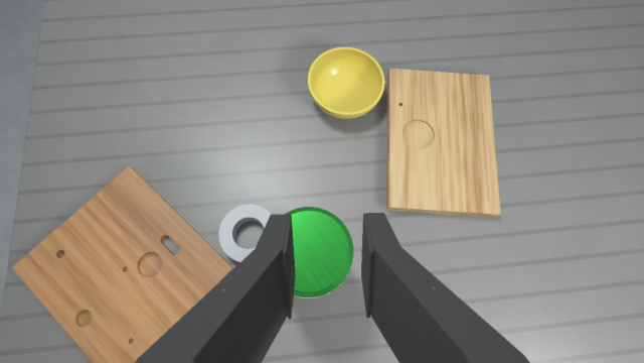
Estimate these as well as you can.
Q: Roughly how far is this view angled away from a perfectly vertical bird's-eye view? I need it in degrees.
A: 17°
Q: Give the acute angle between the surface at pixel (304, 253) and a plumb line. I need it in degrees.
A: 90°
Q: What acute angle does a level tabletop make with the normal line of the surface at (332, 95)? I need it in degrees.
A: 90°
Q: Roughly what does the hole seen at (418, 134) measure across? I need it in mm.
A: 36mm
